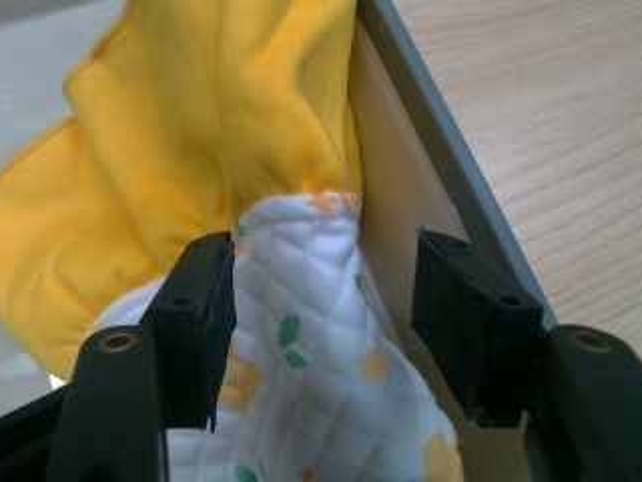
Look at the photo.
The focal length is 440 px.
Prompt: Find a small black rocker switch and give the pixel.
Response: I can't answer that: there isn't a small black rocker switch in the photo.

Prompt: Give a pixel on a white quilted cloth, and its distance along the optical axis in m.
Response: [305, 332], 0.10 m

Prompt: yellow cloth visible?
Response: yes

